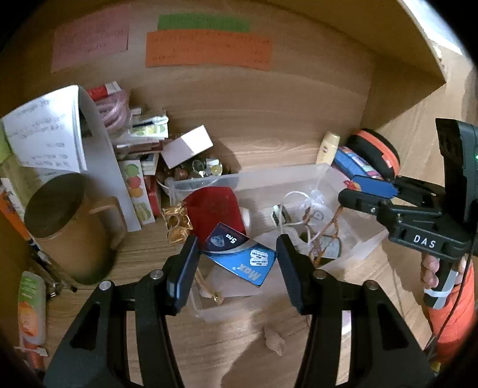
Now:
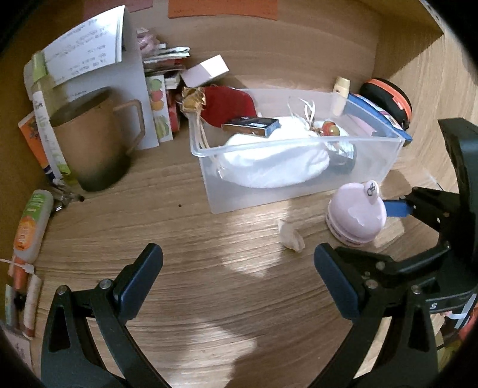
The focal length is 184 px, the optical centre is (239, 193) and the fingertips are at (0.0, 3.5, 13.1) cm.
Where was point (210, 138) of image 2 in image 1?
[201, 271]
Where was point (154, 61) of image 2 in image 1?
[127, 144]
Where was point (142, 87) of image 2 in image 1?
[116, 177]
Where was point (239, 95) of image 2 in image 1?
[224, 199]
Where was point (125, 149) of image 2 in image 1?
[110, 244]
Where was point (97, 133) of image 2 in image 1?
[79, 242]
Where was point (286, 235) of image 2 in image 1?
[271, 339]
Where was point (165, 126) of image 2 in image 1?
[146, 211]
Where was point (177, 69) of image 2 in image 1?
[155, 151]
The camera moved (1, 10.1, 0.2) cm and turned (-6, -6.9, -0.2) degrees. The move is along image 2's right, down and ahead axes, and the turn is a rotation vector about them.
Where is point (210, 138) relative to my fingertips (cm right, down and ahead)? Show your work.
In image 1: (201, 271)
Lens distortion: small
Corrected for the turn = (201, 271) rotated by (6, 6.9, 0.2) degrees = (224, 248)
Disparity in y = 248 − 138 = 110 px
Pixels from centre = 248 − 193 = 55 px
Depth = (focal length × move down − pixels from centre × move ahead) ÷ disparity = (184 × 10.1 − 55 × 0.2) ÷ 110 = (1858.4 − 11) ÷ 110 = 1847.4 ÷ 110 = 16.8 cm
Right of the camera ≈ -2.7 cm
Down from the camera ≈ -5.2 cm
Offset = (right, down, depth) − fingertips = (-2.7, -5.2, 16.8) − (0.0, 3.5, 13.1) = (-2.7, -8.7, 3.7) cm
Is that point where the fingertips would close? no
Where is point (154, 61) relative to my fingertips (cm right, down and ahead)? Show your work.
In image 1: (127, 144)
Lens distortion: too large to triangulate
Depth by eye ≈ 17.4 cm
Right of the camera ≈ -11.0 cm
Down from the camera ≈ -17.2 cm
Offset = (right, down, depth) − fingertips = (-11.0, -17.2, 17.4) − (0.0, 3.5, 13.1) = (-11.0, -20.7, 4.3) cm
Is that point where the fingertips would close? no
